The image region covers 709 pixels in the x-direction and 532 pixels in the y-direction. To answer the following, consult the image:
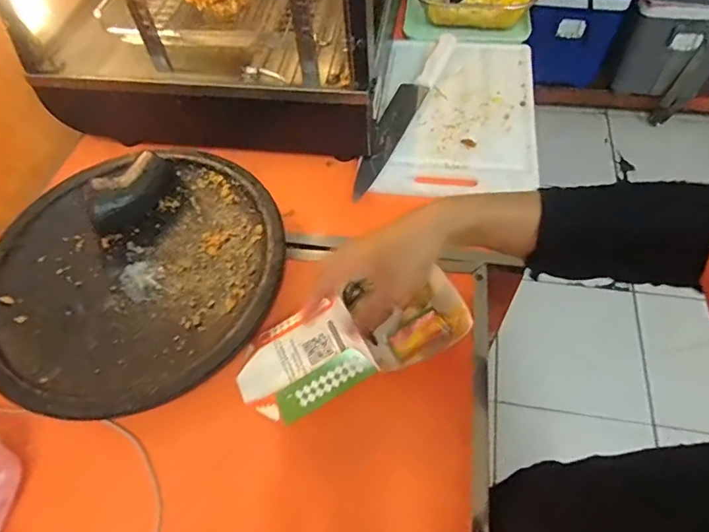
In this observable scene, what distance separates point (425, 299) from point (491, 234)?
7.52 inches

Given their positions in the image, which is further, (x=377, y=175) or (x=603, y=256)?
(x=377, y=175)

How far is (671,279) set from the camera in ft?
1.275

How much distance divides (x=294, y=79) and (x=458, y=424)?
1.504ft

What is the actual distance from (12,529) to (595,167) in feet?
6.737

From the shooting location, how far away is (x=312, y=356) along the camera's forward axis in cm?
52.5

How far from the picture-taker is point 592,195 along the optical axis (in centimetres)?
39.3

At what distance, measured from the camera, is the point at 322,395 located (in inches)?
19.60

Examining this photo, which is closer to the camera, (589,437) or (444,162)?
(444,162)

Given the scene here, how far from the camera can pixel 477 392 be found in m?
0.526

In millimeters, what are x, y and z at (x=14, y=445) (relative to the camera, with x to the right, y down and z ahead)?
(-349, 184, 523)

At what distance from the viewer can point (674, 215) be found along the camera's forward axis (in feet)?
1.240

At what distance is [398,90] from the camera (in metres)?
0.767

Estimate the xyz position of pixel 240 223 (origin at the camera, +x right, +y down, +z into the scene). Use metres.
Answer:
(-0.141, -0.053, 0.618)

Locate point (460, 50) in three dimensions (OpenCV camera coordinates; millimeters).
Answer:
(176, -360, 821)

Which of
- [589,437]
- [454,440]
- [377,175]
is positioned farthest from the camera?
[589,437]

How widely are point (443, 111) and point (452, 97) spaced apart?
3.9 cm

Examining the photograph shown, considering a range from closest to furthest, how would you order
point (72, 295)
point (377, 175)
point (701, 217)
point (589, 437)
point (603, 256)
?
point (701, 217), point (603, 256), point (72, 295), point (377, 175), point (589, 437)

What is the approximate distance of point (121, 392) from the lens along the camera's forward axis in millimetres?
504

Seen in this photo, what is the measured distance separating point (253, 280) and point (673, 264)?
1.322 ft

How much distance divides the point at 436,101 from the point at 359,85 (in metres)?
0.191

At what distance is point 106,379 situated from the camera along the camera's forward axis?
52.0 cm

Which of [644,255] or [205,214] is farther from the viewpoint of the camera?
[205,214]
